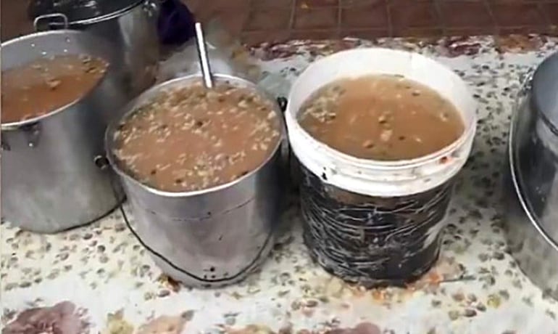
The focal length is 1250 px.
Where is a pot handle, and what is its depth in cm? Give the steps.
Position in the image: (269, 238)
Edge pixels: (93, 161), (244, 273)
Apparent size = sqrt((244 - 93)^2 + (273 - 161)^2) = 188 px
Real size ≈ 31.9 cm
Depth = focal length * real size / apparent size = 1250 * 31.9 / 188 = 212.1 cm
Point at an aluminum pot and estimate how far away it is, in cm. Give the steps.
Position in the image: (206, 214)
Edge pixels: (127, 107), (250, 271)
Apparent size = sqrt((250 - 127)^2 + (271 - 107)^2) = 205 px
Real size ≈ 32.4 cm
Depth = focal length * real size / apparent size = 1250 * 32.4 / 205 = 197.6 cm
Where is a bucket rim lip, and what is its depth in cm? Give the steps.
Position in the image: (380, 163)
Edge pixels: (286, 122), (476, 123)
Apparent size = sqrt((476 - 286)^2 + (123 - 122)^2) = 190 px
Real size ≈ 28.2 cm
Depth = focal length * real size / apparent size = 1250 * 28.2 / 190 = 185.5 cm
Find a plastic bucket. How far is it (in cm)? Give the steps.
Position in the image: (376, 192)
Edge pixels: (369, 285), (385, 50)
Apparent size = sqrt((385 - 369)^2 + (285 - 50)^2) = 236 px
Real size ≈ 36.9 cm
Depth = focal length * real size / apparent size = 1250 * 36.9 / 236 = 195.4 cm
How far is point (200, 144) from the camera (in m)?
2.00
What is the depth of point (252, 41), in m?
2.70
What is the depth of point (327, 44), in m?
2.67
